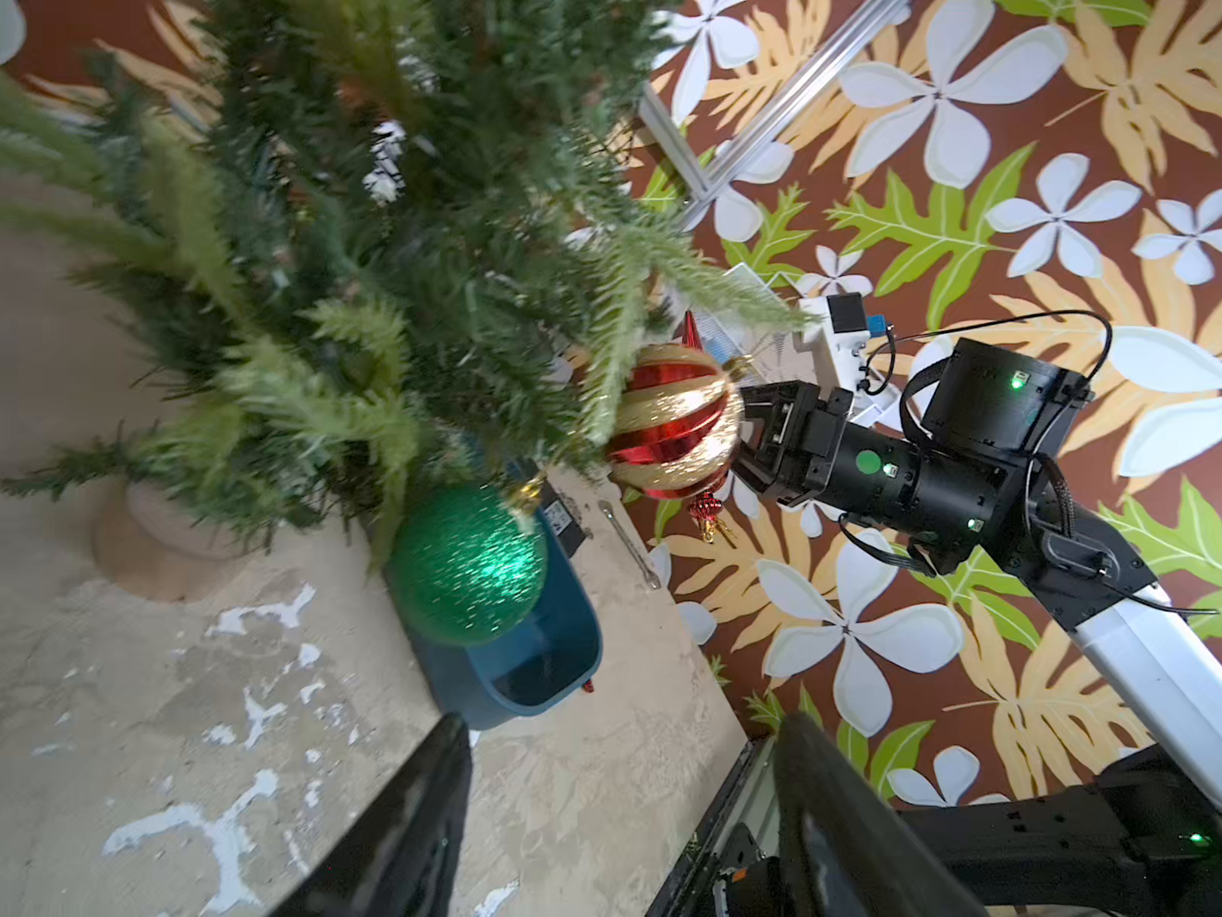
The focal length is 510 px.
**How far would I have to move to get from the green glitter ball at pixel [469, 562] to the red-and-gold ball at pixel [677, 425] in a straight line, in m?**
Roughly 0.110 meters.

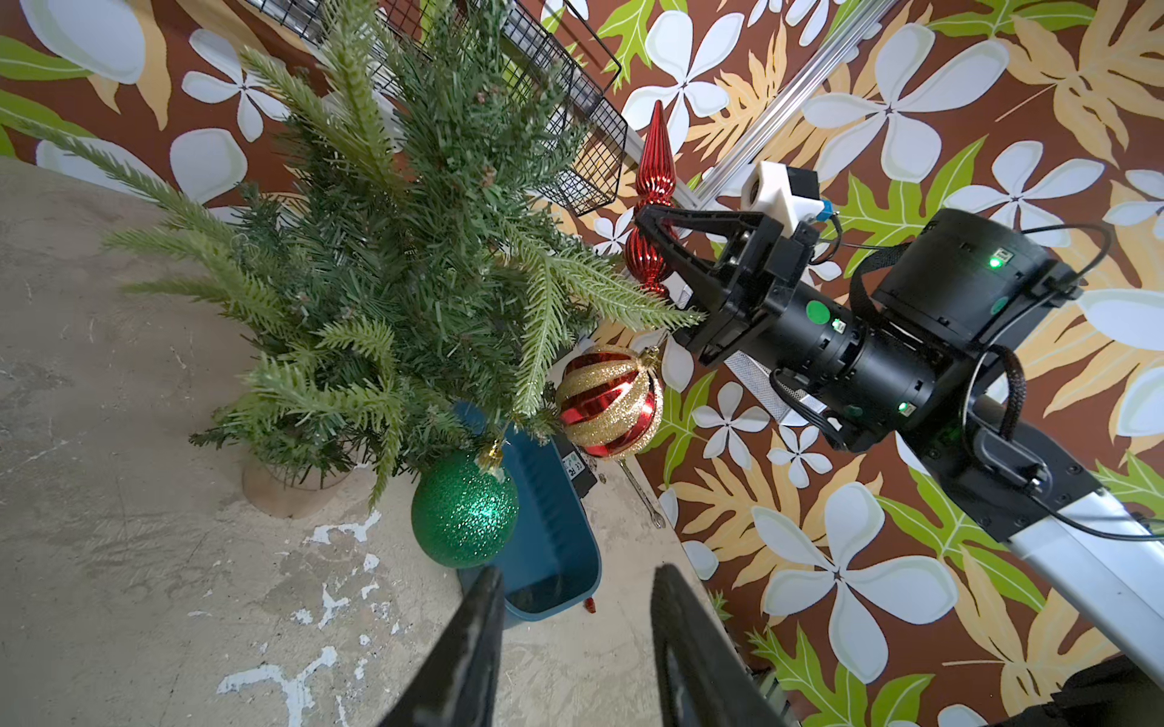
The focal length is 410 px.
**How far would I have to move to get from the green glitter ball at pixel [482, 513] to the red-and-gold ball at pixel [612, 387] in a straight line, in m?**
Roughly 0.095 meters.

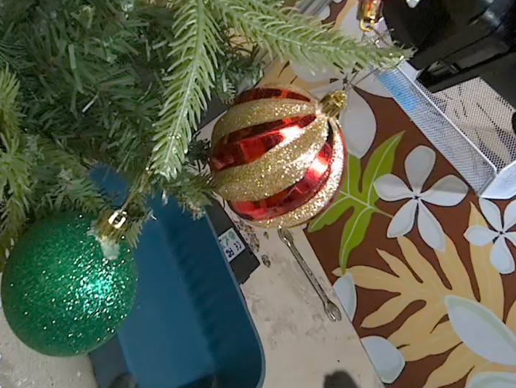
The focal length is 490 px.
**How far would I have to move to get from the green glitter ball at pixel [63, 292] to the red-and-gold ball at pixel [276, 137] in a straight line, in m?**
Roughly 0.115 meters.

